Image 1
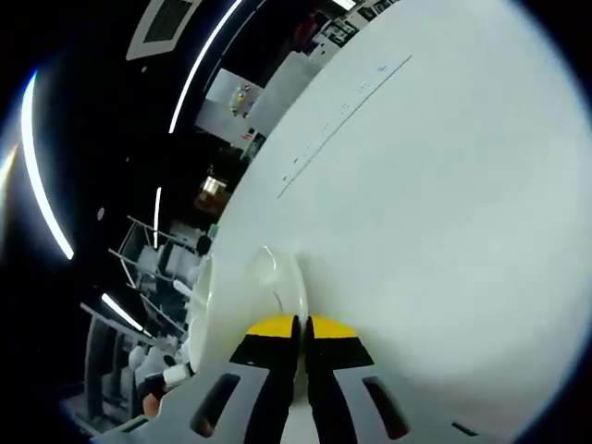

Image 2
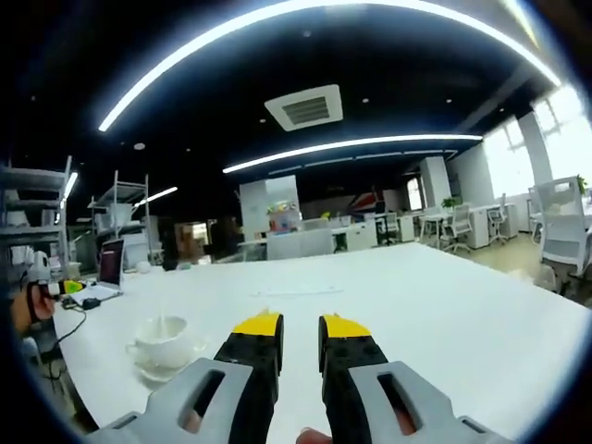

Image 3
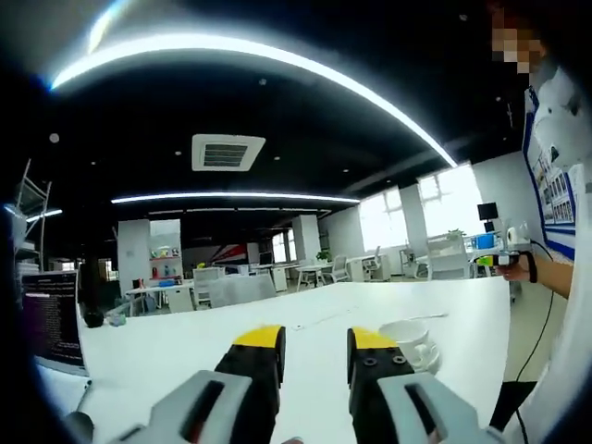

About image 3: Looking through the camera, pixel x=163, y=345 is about 0.42 m away.
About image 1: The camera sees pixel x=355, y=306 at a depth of 0.11 m.
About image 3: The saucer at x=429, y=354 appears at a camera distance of 0.25 m.
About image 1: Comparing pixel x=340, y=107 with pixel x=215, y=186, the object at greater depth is pixel x=215, y=186.
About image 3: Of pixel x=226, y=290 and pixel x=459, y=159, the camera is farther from pixel x=459, y=159.
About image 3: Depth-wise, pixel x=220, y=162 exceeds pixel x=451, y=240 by 0.79 m.
